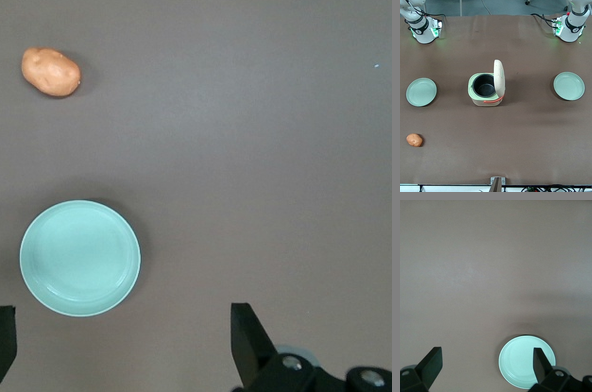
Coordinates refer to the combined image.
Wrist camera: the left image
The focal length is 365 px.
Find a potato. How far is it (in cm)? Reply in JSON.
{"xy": [52, 72], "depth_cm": 54.3}
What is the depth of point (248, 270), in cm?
64.0
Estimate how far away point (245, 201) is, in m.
0.628
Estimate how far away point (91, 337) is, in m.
0.641
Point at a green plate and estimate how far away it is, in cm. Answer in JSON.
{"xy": [79, 257], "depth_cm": 61.9}
